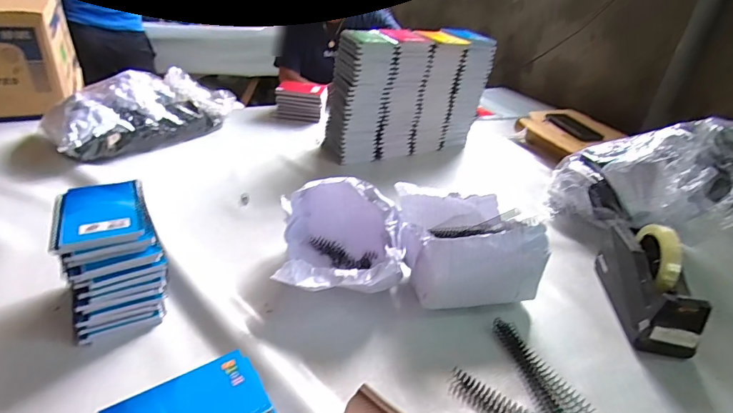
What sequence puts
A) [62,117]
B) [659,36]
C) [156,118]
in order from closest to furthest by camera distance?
1. [62,117]
2. [156,118]
3. [659,36]

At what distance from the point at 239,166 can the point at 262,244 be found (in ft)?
1.051

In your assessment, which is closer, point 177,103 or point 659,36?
point 177,103

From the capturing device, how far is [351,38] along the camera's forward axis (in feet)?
3.015

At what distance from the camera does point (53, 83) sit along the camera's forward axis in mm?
1060

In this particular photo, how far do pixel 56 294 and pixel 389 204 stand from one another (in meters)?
0.481

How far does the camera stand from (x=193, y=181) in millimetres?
862

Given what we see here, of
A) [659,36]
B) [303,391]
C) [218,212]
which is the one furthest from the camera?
[659,36]

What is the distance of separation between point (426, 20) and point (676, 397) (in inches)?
85.93

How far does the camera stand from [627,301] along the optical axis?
625 millimetres

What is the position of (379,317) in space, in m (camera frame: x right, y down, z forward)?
(0.018, 0.161, 0.609)

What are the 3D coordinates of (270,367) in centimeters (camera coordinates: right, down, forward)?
(-11.3, 18.9, 49.4)

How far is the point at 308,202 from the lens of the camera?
0.717 meters

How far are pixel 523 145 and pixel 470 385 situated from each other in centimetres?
93.1

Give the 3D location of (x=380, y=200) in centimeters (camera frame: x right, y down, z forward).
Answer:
(2.1, -0.9, 64.6)

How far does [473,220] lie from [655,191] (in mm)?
313

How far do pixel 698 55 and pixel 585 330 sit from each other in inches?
42.42

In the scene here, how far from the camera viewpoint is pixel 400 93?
1018 mm

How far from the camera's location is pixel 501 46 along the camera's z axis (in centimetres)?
202.2

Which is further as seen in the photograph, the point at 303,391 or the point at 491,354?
the point at 491,354

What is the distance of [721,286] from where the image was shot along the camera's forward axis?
754 millimetres

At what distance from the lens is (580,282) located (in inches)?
28.02

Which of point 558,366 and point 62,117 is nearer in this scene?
point 558,366
